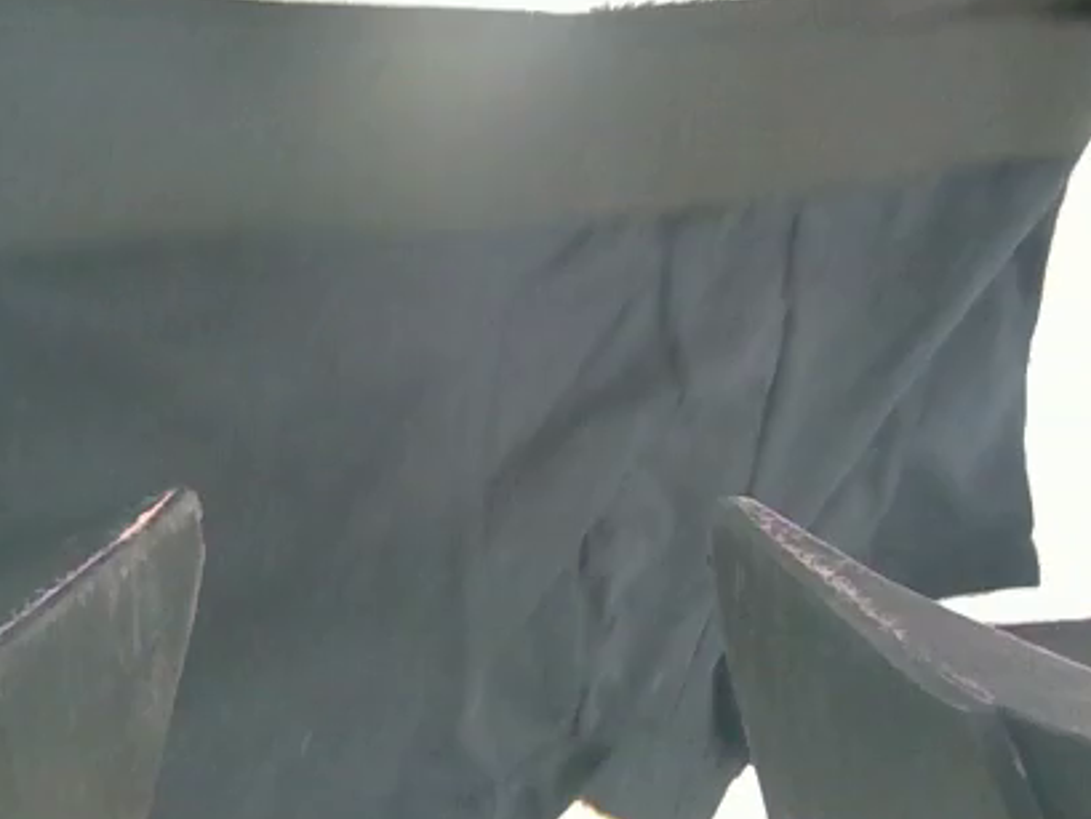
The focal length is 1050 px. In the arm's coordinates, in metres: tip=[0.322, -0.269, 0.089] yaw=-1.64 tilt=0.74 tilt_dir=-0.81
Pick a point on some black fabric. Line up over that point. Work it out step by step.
Black fabric: at (30, 278)
Going straight down, the gripper lands at: (268, 378)
Offset right in the picture ≈ -0.042 m
Offset up in the picture ≈ 0.025 m
Picture right, in the arm's axes = (cos(yaw), sin(yaw)) = (cos(-1.64), sin(-1.64)) = (-0.069, -0.998)
Picture up, in the arm's axes = (-sin(yaw), cos(yaw)) = (0.998, -0.069)
Move = offset right × picture right + offset up × picture up = -0.042 × (-0.069, -0.998) + 0.025 × (0.998, -0.069) = (0.028, 0.040) m
Target = tip + move = (0.322, -0.269) + (0.028, 0.040) = (0.350, -0.229) m
Length of the move = √(0.028² + 0.040²) = 0.049 m
Lined up to begin with (within 0.02 m)? 0.049 ≥ 0.02, so no
